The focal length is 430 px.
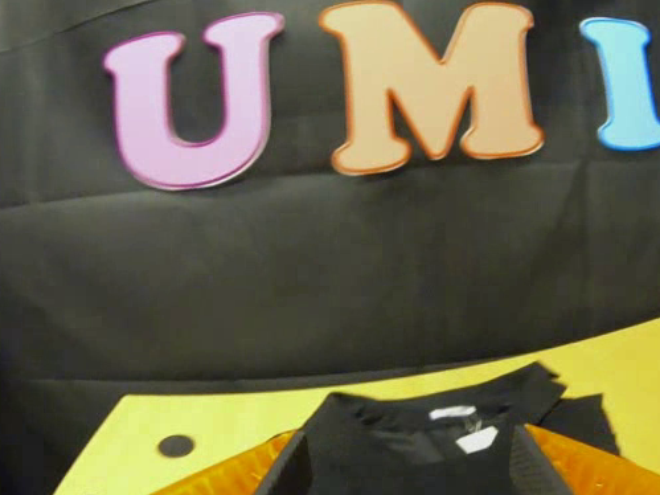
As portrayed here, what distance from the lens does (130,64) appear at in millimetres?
563

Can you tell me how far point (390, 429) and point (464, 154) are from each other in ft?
1.450

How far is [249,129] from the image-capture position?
57.7cm

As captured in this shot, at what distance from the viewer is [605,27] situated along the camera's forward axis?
1.731 feet

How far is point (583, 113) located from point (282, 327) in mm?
631

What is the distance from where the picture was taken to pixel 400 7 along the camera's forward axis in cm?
53.2

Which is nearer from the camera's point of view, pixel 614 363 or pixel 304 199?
pixel 614 363

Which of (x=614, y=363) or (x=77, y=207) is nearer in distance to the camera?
(x=614, y=363)

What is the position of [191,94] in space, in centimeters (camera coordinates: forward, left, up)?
(57.3, 21.8, 25.6)

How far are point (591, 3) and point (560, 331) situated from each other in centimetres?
69.3

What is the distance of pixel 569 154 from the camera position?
22.87 inches

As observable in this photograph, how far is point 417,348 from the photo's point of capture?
651 mm

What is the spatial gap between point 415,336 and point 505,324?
0.156 m

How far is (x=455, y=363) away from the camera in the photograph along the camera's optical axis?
25.77 inches

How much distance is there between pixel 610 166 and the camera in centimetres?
58.0

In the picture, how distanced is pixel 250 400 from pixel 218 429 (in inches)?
3.45

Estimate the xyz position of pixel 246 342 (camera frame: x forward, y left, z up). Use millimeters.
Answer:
(642, 136, -169)

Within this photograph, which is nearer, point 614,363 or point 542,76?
point 614,363

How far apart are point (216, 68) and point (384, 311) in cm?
49.5

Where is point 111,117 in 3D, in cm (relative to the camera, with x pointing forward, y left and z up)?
(57.8, 35.9, 22.8)

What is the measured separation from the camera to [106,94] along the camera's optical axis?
57.3 centimetres
